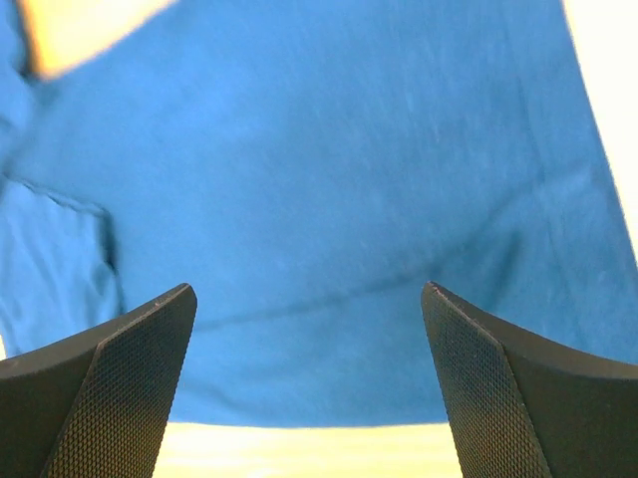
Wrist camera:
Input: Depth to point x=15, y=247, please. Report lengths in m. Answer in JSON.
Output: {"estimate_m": 0.42}
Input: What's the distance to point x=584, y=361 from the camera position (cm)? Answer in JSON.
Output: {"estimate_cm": 7}
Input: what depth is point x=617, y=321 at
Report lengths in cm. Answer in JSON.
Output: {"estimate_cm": 19}
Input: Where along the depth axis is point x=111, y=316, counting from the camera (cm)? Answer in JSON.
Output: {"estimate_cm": 37}
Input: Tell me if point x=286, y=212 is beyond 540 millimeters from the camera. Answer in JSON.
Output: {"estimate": false}
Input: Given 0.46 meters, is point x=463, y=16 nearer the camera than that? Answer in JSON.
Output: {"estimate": true}
